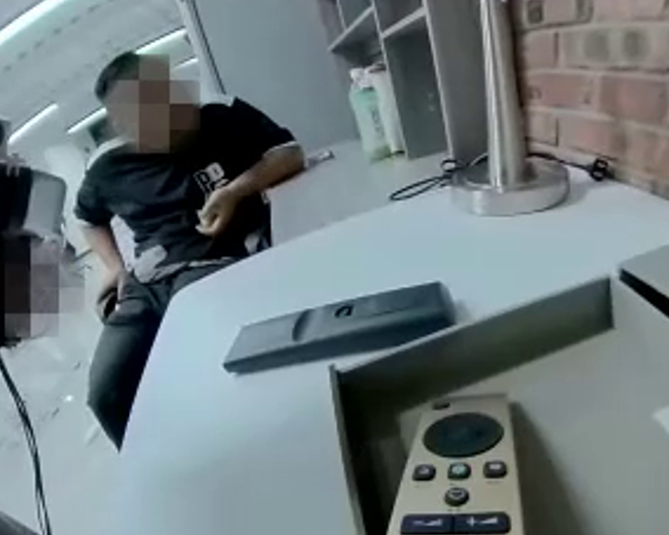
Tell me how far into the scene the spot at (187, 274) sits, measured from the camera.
roughly 960 mm
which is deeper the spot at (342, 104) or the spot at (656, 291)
the spot at (342, 104)
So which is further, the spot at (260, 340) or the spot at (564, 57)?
the spot at (564, 57)
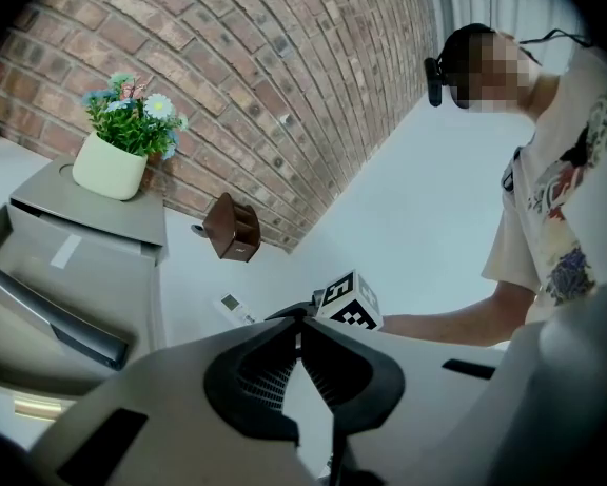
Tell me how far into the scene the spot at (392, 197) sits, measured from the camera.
roughly 739 mm
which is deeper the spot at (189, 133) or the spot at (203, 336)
the spot at (189, 133)
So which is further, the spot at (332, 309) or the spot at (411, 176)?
the spot at (411, 176)
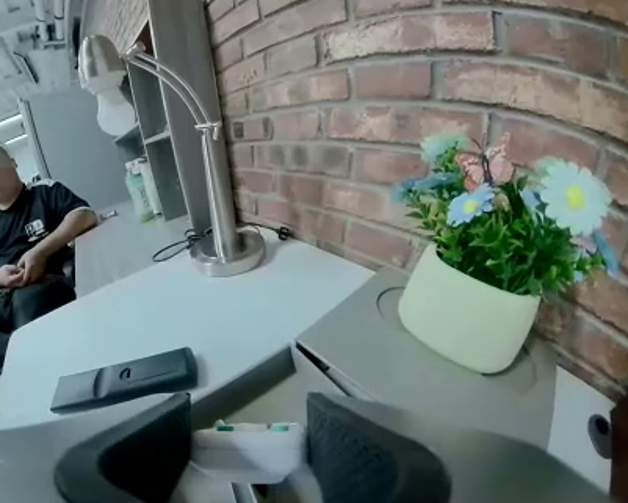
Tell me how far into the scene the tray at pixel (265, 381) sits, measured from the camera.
roughly 208 mm
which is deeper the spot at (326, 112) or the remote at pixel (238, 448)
the spot at (326, 112)
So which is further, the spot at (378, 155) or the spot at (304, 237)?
the spot at (304, 237)
